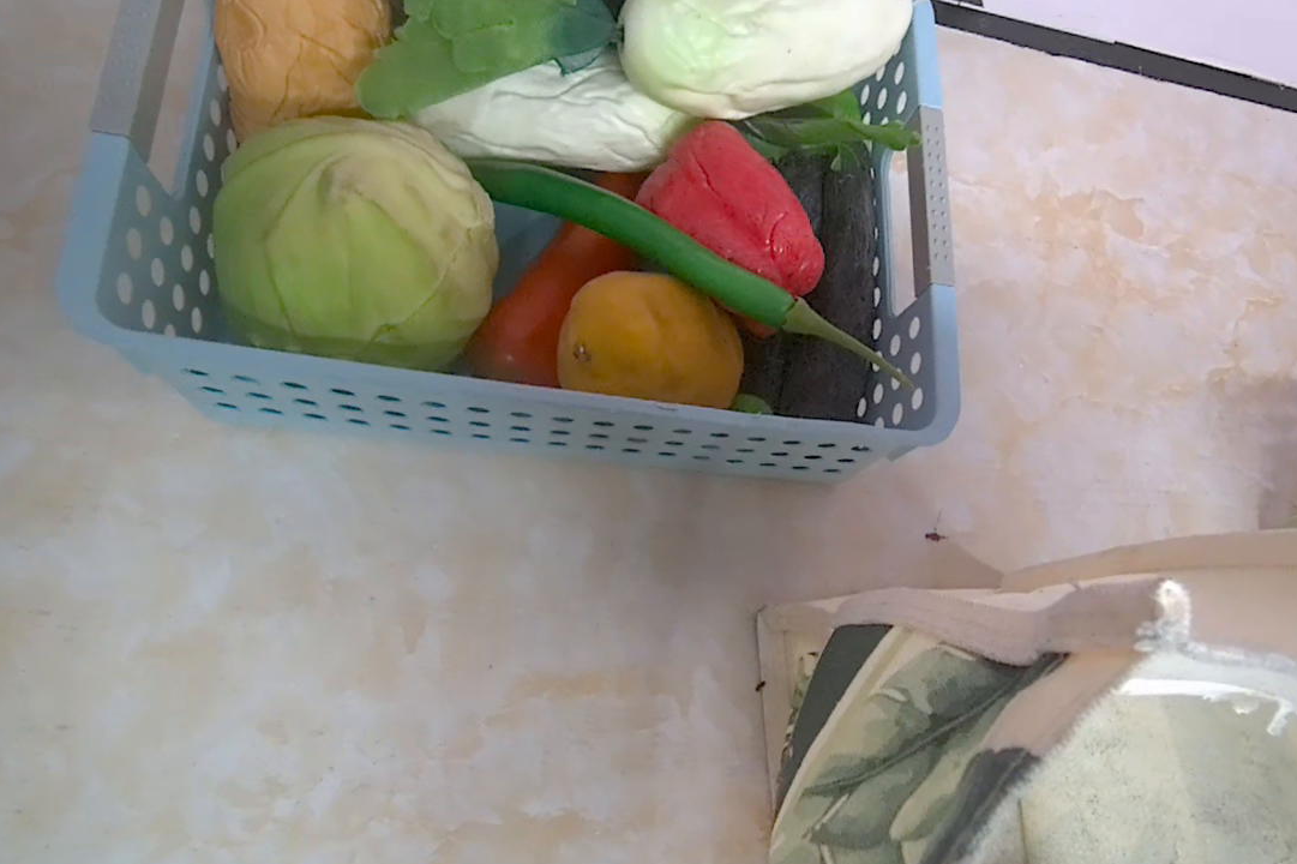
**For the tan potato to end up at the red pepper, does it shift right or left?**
right

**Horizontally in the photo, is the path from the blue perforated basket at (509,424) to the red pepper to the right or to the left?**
right

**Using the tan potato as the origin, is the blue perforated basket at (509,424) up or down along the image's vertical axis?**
down

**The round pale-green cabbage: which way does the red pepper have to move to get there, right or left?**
left

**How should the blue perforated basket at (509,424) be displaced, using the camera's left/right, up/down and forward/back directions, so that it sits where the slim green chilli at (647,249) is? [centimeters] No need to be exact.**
5 centimeters right, 6 centimeters up, 1 centimeter forward

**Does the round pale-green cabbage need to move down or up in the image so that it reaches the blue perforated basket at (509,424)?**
down

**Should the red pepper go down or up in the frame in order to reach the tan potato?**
up

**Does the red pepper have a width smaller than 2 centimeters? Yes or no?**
no

